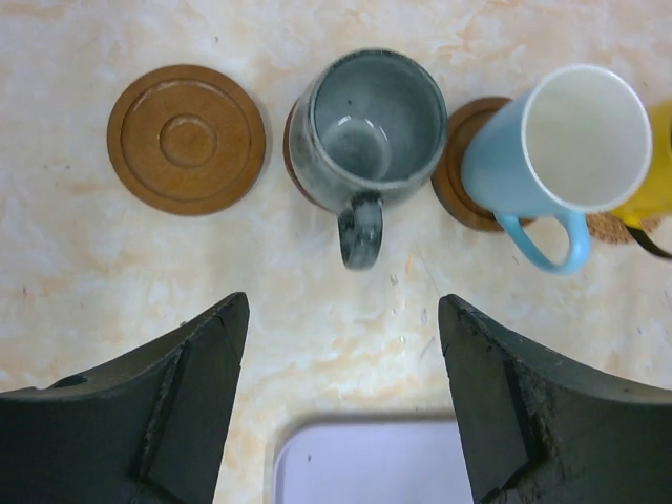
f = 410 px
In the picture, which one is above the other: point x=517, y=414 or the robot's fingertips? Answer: the robot's fingertips
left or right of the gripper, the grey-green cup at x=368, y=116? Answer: right
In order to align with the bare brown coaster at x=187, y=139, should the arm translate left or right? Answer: left
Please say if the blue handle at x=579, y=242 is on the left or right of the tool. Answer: right
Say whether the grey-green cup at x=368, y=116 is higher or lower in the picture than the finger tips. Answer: higher
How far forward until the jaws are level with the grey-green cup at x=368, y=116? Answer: 194 mm
